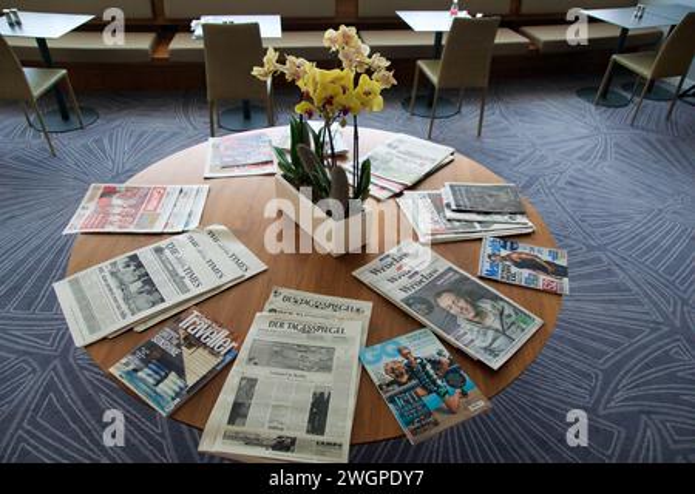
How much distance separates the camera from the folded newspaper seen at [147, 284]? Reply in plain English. I'd estimate 1.9 meters.
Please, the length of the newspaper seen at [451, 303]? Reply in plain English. It's 0.5 meters long.
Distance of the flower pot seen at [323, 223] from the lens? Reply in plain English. It's about 2.0 meters away.
